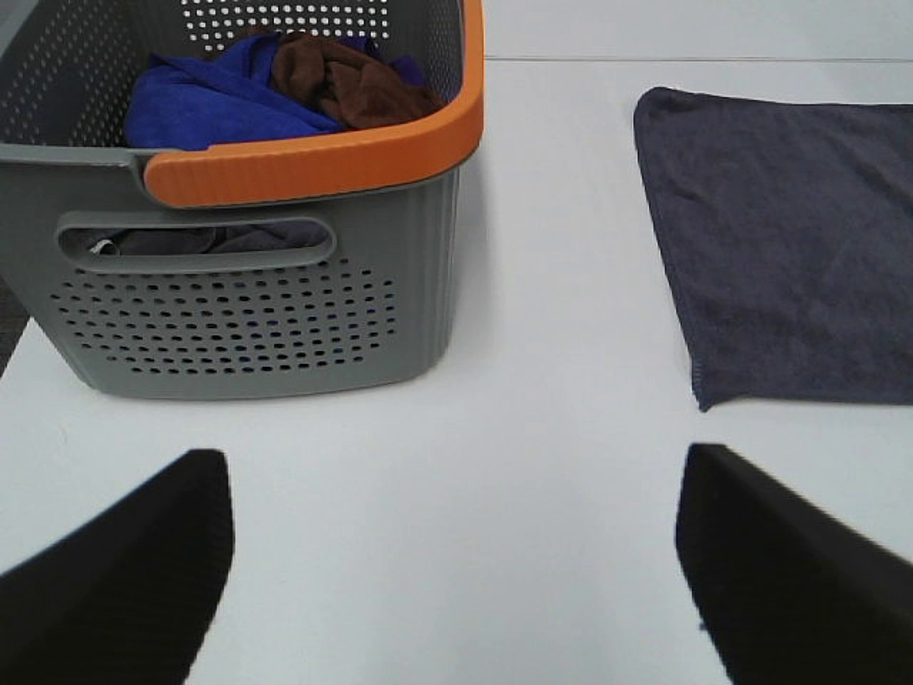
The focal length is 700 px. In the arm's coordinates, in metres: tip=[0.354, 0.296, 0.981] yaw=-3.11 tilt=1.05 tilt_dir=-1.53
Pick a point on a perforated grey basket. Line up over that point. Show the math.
Perforated grey basket: pixel (256, 308)
Where the gripper would land: below the picture
Gap right in the picture ≈ -0.099 m
Gap up in the picture ≈ 0.176 m
Picture right, in the arm's axes = (cos(yaw), sin(yaw)) = (cos(-3.11), sin(-3.11)) = (-1.000, -0.032)
Picture up, in the arm's axes = (-sin(yaw), cos(yaw)) = (0.032, -1.000)
Move = gap right × picture right + gap up × picture up = -0.099 × (-1.000, -0.032) + 0.176 × (0.032, -1.000) = (0.105, -0.173) m
Target = tip + move = (0.354, 0.296) + (0.105, -0.173) = (0.459, 0.123) m
Length of the move = √(0.105² + (-0.173)²) = 0.202 m
Lined up to begin with (within 0.02 m)? 0.202 ≥ 0.02, so no
